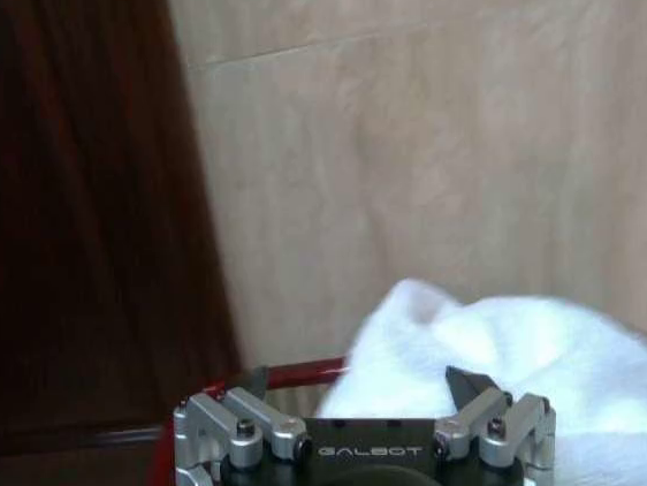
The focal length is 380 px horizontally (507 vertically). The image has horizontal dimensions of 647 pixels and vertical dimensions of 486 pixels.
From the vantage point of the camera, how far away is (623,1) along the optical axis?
0.277 metres

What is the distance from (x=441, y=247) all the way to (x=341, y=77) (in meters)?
0.150

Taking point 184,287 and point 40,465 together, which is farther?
point 40,465

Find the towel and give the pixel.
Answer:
(507, 357)

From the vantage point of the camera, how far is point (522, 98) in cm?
30.6

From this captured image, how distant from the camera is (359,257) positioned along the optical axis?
0.366m

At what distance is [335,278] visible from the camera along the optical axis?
0.375 meters

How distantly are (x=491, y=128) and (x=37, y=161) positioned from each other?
551mm

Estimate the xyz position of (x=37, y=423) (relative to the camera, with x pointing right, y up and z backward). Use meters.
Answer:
(-0.499, -0.237, -0.663)

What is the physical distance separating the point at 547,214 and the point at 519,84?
95mm

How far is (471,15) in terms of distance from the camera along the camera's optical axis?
0.292 m

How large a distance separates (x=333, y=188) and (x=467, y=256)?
0.139 metres

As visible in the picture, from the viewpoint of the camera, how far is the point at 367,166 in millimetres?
339

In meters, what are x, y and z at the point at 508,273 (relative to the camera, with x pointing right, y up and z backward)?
(0.181, -0.022, -0.352)

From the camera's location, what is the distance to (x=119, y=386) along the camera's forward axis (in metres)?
0.609

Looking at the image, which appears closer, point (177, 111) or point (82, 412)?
point (177, 111)

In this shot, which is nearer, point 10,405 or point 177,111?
point 177,111

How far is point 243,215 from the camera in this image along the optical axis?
36.7cm
